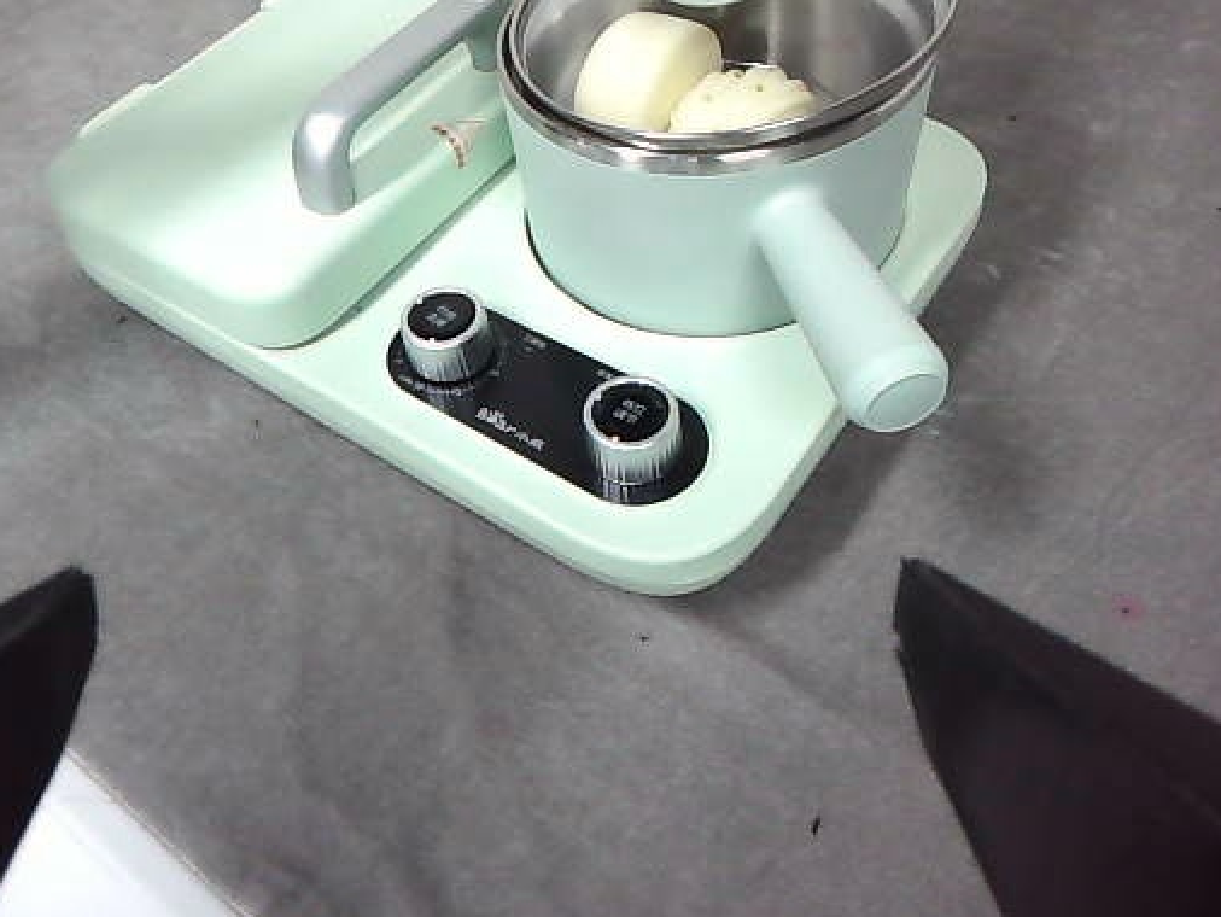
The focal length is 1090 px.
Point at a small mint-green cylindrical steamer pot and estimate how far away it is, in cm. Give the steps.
Position in the image: (742, 232)
Edge pixels: (514, 145), (912, 157)
Span in the image = √((912 - 514)² + (157 - 145)²) = 398 px
Real span ≈ 14.0 cm
Depth = focal length × real span / span in the image = 1090 × 14.0 / 398 = 38.3 cm
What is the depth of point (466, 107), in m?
0.47
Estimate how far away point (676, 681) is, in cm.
37.8
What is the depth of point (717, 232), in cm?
36.7
